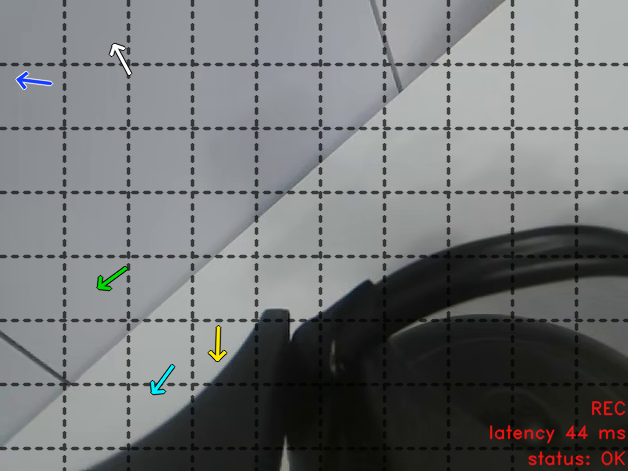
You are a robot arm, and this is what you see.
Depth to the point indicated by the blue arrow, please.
about 41.0 centimetres

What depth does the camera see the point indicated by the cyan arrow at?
about 46.8 centimetres

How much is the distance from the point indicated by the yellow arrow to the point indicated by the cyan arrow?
about 5.6 centimetres

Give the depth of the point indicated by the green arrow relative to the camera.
about 50.2 centimetres

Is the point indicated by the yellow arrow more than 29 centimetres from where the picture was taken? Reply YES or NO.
YES

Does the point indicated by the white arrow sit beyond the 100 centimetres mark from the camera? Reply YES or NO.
NO

